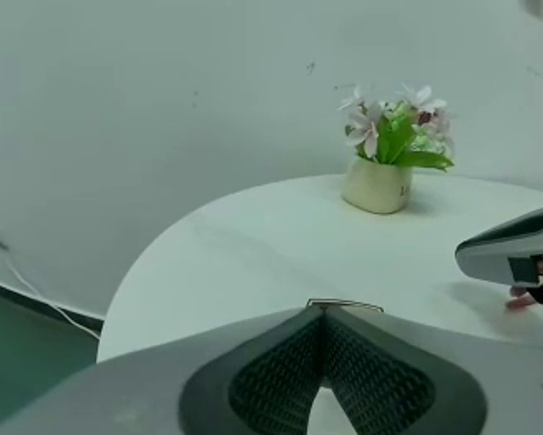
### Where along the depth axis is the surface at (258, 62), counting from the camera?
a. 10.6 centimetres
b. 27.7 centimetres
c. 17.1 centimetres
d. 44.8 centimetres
d. 44.8 centimetres

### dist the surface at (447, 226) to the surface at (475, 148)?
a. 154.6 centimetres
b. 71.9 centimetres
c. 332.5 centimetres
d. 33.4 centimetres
d. 33.4 centimetres

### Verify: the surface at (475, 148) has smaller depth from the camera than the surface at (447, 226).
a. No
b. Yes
a. No

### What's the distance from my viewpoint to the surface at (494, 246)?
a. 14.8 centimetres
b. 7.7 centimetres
a. 14.8 centimetres

